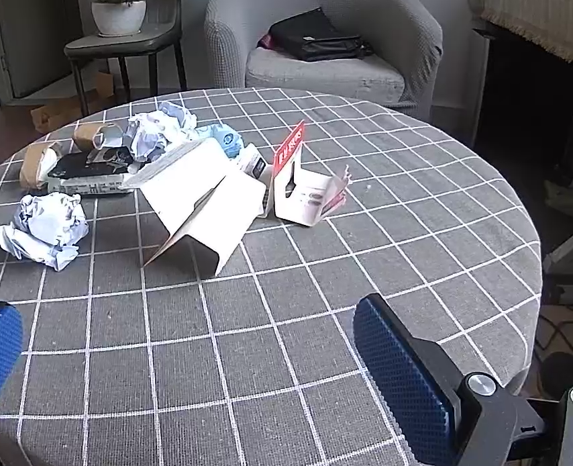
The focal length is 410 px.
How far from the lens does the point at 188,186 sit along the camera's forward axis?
0.768 feet

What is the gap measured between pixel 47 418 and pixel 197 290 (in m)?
0.110

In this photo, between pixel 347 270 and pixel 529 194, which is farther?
pixel 529 194

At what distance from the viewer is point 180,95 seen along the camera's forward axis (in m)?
0.494

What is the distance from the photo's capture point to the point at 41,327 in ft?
0.639

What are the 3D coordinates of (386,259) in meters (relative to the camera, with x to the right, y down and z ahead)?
(0.064, 0.018, 0.259)

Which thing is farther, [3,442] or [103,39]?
[103,39]

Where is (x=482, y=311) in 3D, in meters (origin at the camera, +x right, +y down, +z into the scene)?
(0.117, 0.048, 0.222)

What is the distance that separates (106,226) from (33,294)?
79mm

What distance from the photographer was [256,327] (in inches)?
8.35

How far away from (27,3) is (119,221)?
264.5 cm

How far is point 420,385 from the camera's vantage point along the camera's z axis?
8.4 centimetres

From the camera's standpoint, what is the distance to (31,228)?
8.51 inches

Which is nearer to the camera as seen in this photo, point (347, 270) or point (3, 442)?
point (3, 442)

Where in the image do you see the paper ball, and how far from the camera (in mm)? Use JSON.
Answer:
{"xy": [47, 229], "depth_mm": 220}

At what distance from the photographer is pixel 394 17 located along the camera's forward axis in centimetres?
116.2

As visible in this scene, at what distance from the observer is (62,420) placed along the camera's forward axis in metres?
0.154

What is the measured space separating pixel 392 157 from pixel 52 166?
1.000 ft
